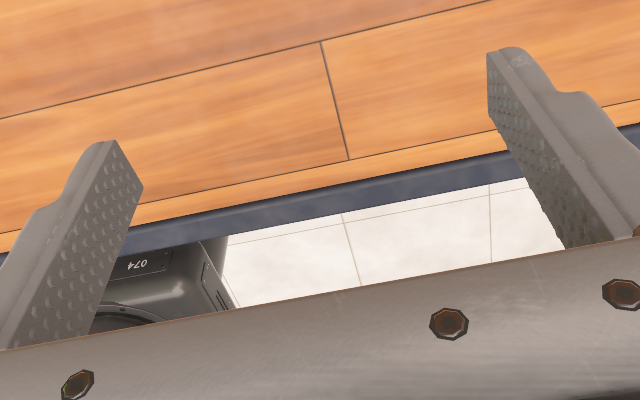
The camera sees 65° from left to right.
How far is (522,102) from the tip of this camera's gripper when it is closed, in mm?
64

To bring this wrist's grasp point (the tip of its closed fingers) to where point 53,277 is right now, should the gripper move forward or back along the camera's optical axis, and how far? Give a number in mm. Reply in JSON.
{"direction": "back", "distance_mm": 40}

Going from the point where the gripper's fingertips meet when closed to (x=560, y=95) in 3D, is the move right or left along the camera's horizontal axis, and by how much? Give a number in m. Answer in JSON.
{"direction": "right", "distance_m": 0.060}

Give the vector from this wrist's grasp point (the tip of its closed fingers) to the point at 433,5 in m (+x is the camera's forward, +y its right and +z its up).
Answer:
(0.236, 0.094, 0.128)

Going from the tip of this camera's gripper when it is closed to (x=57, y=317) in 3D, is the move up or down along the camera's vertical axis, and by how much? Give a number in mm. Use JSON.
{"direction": "down", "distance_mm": 49}

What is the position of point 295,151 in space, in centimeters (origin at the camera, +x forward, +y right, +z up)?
(47.2, -2.3, 4.5)

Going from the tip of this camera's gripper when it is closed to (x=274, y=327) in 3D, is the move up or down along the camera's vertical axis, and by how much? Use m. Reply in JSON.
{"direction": "down", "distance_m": 0.040}

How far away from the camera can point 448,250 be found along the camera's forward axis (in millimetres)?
1676

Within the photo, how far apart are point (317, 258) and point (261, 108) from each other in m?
1.273

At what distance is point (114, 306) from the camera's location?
550 millimetres

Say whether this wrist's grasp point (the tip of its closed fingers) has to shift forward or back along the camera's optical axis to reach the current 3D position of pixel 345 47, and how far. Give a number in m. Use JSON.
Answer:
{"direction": "forward", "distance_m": 0.256}

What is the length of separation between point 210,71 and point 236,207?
14.5cm

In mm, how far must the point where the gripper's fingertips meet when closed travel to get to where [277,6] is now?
267

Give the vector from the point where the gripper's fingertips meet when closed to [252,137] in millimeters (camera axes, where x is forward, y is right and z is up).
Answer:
(308, -56, 35)

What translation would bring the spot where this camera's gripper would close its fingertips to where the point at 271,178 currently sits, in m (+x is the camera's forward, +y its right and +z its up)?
(0.338, -0.041, -0.002)

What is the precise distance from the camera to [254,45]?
40.6cm

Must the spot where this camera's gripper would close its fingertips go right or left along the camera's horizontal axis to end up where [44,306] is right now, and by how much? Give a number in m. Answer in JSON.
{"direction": "left", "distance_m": 0.054}

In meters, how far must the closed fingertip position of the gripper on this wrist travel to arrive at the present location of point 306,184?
0.344

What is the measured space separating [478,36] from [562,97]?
320mm

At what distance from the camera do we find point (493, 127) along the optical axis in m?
0.460
